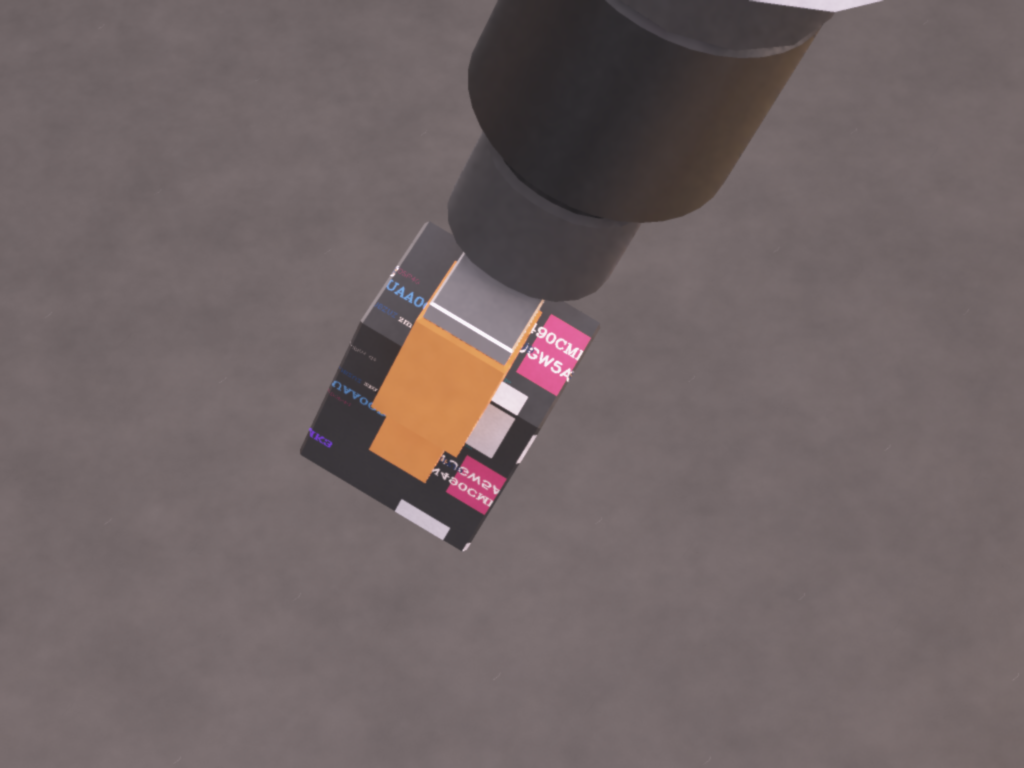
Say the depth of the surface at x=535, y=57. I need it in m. 0.61
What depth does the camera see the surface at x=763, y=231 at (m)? 2.25
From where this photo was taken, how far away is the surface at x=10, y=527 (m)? 2.04
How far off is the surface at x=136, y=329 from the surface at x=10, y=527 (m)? 0.21
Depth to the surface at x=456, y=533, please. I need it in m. 0.75
